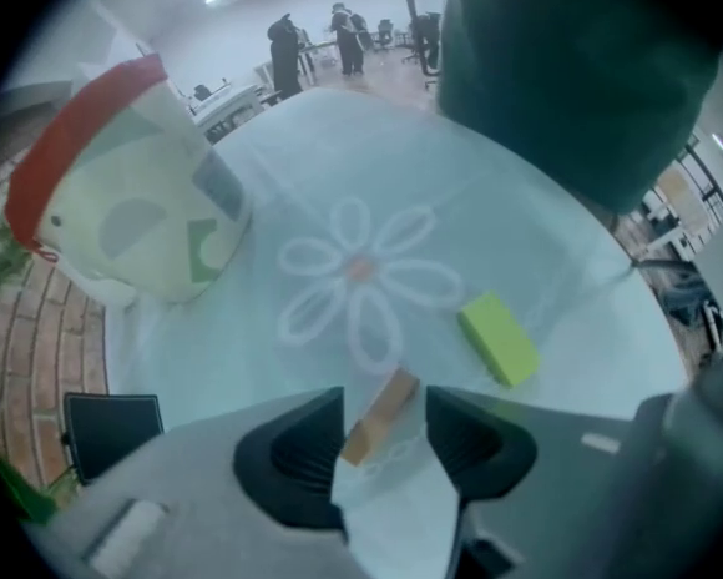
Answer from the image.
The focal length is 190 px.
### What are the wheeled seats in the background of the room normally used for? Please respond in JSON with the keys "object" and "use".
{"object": "office chair", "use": "sitting at a desk or table"}

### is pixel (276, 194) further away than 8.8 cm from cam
yes

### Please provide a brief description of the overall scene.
A gripper is positioned over a pale table, with a small brownish block between its dark fingers and a bright green block nearby. A light-coloured container with a red rim stands to the left, and a large dark green object is at the upper right. People and office furniture are visible in the background of the room.

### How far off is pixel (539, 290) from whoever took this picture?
12.0 cm

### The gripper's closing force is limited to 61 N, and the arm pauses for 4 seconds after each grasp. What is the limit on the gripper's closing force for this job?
61 N

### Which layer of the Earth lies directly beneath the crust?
The mantle

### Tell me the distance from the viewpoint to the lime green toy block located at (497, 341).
10.3 cm

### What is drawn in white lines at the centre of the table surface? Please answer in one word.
Flower

